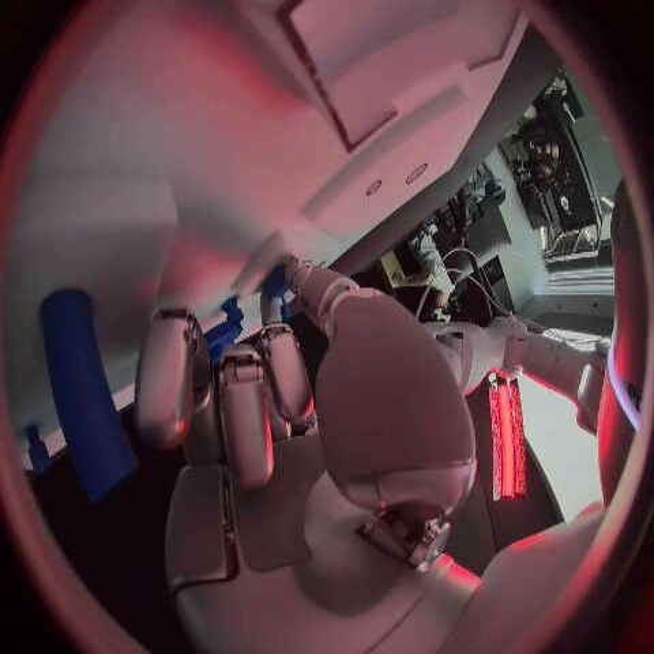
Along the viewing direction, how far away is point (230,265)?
Approximately 0.099 metres
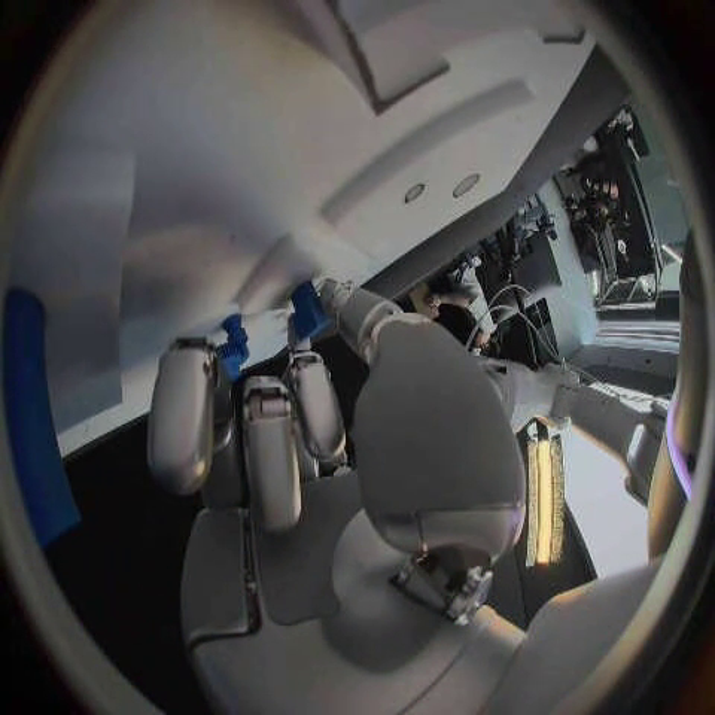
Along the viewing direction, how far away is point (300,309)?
Approximately 0.135 metres
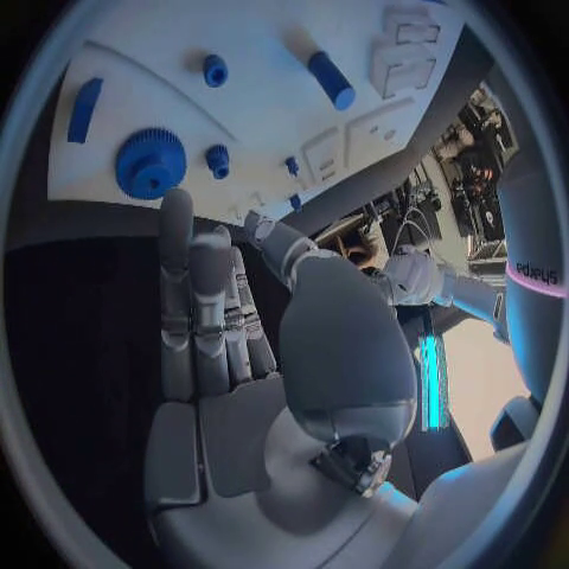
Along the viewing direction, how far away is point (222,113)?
Approximately 0.097 metres
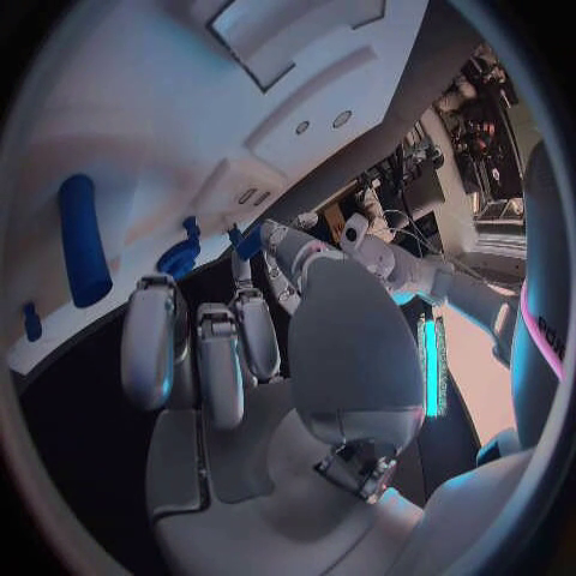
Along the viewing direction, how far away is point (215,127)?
Approximately 0.075 metres
